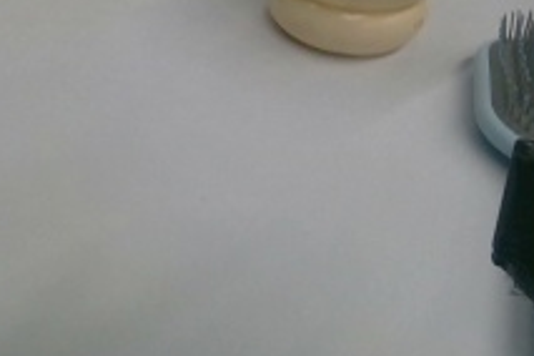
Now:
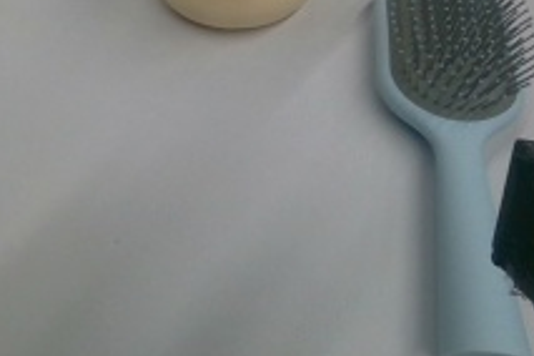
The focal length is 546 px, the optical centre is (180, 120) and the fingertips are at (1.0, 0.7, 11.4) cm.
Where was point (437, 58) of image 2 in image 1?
out of view
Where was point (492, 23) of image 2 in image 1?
out of view
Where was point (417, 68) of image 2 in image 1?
[519, 106]
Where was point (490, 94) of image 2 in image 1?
out of view
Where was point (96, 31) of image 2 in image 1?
[203, 34]
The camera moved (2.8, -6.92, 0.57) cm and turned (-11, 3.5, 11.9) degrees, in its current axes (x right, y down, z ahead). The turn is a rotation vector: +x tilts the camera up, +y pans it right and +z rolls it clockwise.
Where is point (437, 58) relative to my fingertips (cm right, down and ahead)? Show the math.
Same point in image 1: out of view, so can't triangulate
Depth by eye ≈ 27.2 cm
Right of the camera = (x - centre x) × depth / focal length = (437 - 180) × 27.2 / 546 = 12.8 cm
Down from the camera = (y - centre y) × depth / focal length = (58 - 120) × 27.2 / 546 = -3.1 cm
Offset = (right, down, depth) - fingertips = (12.8, -3.1, 27.2) - (1.0, 0.7, 11.4) = (11.8, -3.8, 15.8) cm
Between the fingers? no
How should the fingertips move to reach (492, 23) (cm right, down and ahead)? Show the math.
Same point in image 1: out of view, so can't triangulate
Depth by eye ≈ 28.2 cm
Right of the camera = (x - centre x) × depth / focal length = (492 - 180) × 28.2 / 546 = 16.1 cm
Down from the camera = (y - centre y) × depth / focal length = (23 - 120) × 28.2 / 546 = -5.0 cm
Offset = (right, down, depth) - fingertips = (16.1, -5.0, 28.2) - (1.0, 0.7, 11.4) = (15.1, -5.7, 16.8) cm
Between the fingers? no
